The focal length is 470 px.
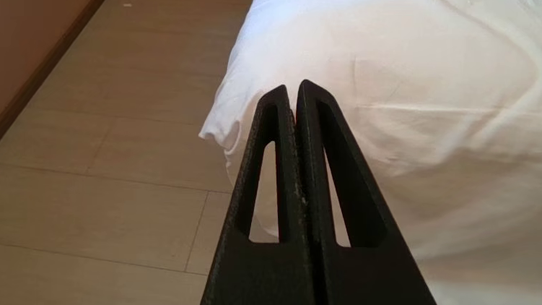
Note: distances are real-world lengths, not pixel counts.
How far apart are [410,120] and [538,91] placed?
4.53 inches

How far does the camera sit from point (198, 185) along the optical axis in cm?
106.7

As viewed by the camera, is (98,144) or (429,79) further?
(98,144)

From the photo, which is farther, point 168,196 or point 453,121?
point 168,196

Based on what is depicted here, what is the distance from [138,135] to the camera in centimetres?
117.3

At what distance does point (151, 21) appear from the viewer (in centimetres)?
151.9

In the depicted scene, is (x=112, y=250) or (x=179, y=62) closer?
(x=112, y=250)

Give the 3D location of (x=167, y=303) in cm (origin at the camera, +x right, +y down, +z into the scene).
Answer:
(-19.4, 27.9, 88.5)

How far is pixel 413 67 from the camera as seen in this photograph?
0.451m

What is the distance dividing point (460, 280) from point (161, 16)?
1293mm

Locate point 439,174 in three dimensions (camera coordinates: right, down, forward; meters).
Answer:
(0.160, 0.020, 0.460)

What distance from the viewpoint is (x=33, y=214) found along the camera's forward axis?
1016mm

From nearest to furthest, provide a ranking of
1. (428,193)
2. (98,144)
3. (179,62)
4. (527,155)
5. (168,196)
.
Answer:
(527,155)
(428,193)
(168,196)
(98,144)
(179,62)

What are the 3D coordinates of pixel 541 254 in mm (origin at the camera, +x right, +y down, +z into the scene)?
(281, 105, 508)

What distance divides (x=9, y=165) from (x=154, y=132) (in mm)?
351

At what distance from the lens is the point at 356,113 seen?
1.482ft

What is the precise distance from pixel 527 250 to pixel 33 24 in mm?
1270

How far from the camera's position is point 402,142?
0.450 metres

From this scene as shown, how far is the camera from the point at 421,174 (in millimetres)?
462

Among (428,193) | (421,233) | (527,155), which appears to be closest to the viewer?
(527,155)

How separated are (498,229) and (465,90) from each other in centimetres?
15.5

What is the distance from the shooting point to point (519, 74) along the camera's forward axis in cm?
43.8

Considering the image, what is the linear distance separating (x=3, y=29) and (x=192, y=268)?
0.772 m
